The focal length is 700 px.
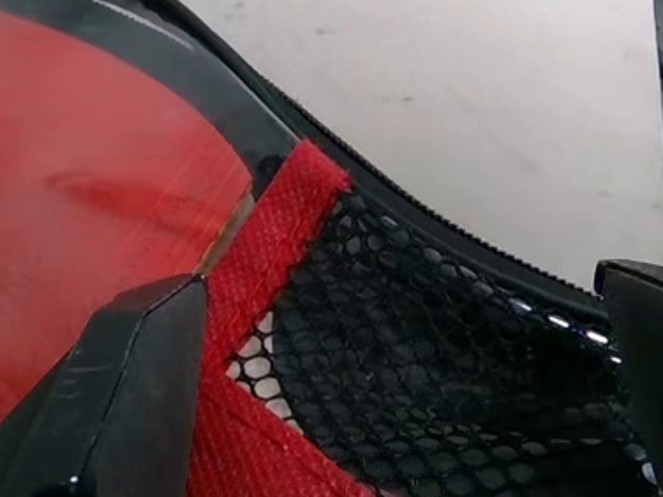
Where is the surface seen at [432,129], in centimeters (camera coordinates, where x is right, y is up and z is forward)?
(2.4, 2.9, 16.5)

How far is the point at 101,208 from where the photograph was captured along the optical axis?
0.12 meters

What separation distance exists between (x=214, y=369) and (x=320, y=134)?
0.164 feet

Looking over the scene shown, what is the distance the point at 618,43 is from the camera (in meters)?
0.19

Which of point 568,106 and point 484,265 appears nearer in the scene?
point 484,265

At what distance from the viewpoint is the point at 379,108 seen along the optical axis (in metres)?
0.17

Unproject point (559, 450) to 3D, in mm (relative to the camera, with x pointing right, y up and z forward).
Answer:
(33, -29, 100)

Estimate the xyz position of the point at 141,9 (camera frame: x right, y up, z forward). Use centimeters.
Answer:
(-3.9, 4.9, 14.0)

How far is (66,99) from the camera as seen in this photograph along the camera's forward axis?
127 mm

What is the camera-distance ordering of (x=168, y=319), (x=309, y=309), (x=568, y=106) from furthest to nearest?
1. (x=568, y=106)
2. (x=309, y=309)
3. (x=168, y=319)

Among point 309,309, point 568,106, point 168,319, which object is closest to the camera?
point 168,319

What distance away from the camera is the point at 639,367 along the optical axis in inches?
3.71

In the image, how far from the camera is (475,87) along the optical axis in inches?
6.88

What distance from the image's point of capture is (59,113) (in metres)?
0.12

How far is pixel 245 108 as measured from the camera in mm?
132

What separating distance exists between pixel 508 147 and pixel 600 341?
7.0 centimetres

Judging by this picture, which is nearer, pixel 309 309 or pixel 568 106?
pixel 309 309

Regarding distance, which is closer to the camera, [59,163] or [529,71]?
[59,163]

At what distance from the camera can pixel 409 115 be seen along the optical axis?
16.7 centimetres

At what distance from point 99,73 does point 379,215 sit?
61mm

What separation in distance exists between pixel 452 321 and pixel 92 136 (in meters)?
0.07

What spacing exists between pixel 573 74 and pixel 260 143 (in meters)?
0.10

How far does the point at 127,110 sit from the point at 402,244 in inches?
2.26
